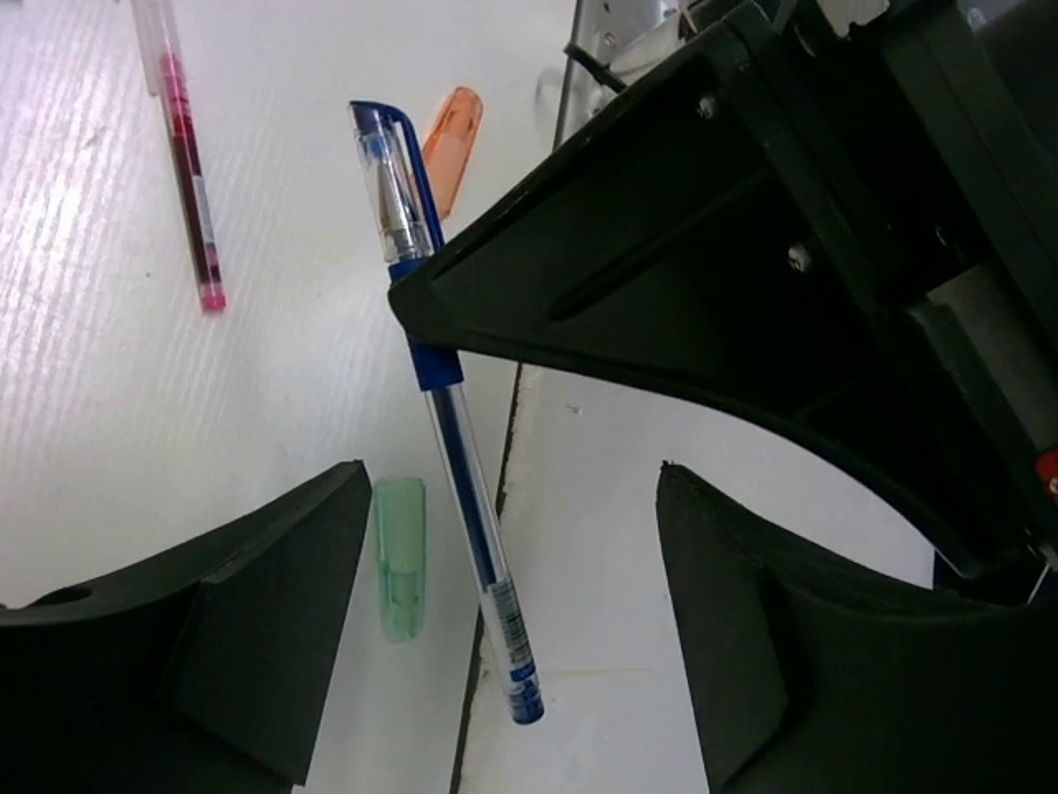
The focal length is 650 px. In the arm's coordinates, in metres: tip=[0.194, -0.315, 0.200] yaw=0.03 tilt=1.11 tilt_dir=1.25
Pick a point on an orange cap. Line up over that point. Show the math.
Orange cap: at (450, 124)
Going straight down, the gripper lands at: (495, 478)
Offset right in the image ≈ 0.078 m, ignoring height (the point only appears left of the landing spot because of the viewpoint)
Offset up in the image ≈ 0.201 m
Image right, in the arm's axes = (cos(yaw), sin(yaw)) = (cos(0.03), sin(0.03)) = (1.000, 0.030)
Image up, in the arm's axes = (-sin(yaw), cos(yaw)) = (-0.030, 1.000)
Move = offset right × image right + offset up × image up = 0.078 × (1.000, 0.030) + 0.201 × (-0.030, 1.000) = (0.072, 0.203) m
Target = tip + move = (0.194, -0.315) + (0.072, 0.203) = (0.266, -0.112) m
Length of the move = √(0.072² + 0.203²) = 0.215 m
Lined up before moving (within 0.02 m)? 0.215 ≥ 0.02, so no
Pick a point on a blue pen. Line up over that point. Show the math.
Blue pen: at (443, 414)
Going straight down, the gripper lands at: (495, 478)
Offset right in the image ≈ -0.015 m
Offset up in the image ≈ 0.014 m
Image right, in the arm's axes = (cos(yaw), sin(yaw)) = (cos(0.03), sin(0.03)) = (1.000, 0.030)
Image up, in the arm's axes = (-sin(yaw), cos(yaw)) = (-0.030, 1.000)
Move = offset right × image right + offset up × image up = -0.015 × (1.000, 0.030) + 0.014 × (-0.030, 1.000) = (-0.015, 0.014) m
Target = tip + move = (0.194, -0.315) + (-0.015, 0.014) = (0.179, -0.301) m
Length of the move = √((-0.015)² + 0.014²) = 0.021 m
Lined up before moving (within 0.02 m)? 0.021 ≥ 0.02, so no
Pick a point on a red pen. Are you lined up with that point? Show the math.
Red pen: at (187, 199)
Going straight down, the gripper lands at: (495, 478)
Offset right in the image ≈ -0.050 m
Offset up in the image ≈ 0.126 m
Image right, in the arm's axes = (cos(yaw), sin(yaw)) = (cos(0.03), sin(0.03)) = (1.000, 0.030)
Image up, in the arm's axes = (-sin(yaw), cos(yaw)) = (-0.030, 1.000)
Move = offset right × image right + offset up × image up = -0.050 × (1.000, 0.030) + 0.126 × (-0.030, 1.000) = (-0.054, 0.124) m
Target = tip + move = (0.194, -0.315) + (-0.054, 0.124) = (0.140, -0.191) m
Length of the move = √((-0.054)² + 0.124²) = 0.135 m
Lined up (within 0.02 m)? 0.135 ≥ 0.02, so no
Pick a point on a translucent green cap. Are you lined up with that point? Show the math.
Translucent green cap: at (399, 559)
Going straight down, the gripper lands at: (495, 478)
Offset right in the image ≈ 0.059 m, ignoring height (the point only appears left of the landing spot because of the viewpoint)
Offset up in the image ≈ -0.040 m
Image right, in the arm's axes = (cos(yaw), sin(yaw)) = (cos(0.03), sin(0.03)) = (1.000, 0.030)
Image up, in the arm's axes = (-sin(yaw), cos(yaw)) = (-0.030, 1.000)
Move = offset right × image right + offset up × image up = 0.059 × (1.000, 0.030) + (-0.040) × (-0.030, 1.000) = (0.060, -0.038) m
Target = tip + move = (0.194, -0.315) + (0.060, -0.038) = (0.254, -0.353) m
Length of the move = √(0.060² + (-0.038)²) = 0.071 m
Lined up (within 0.02 m)? 0.071 ≥ 0.02, so no
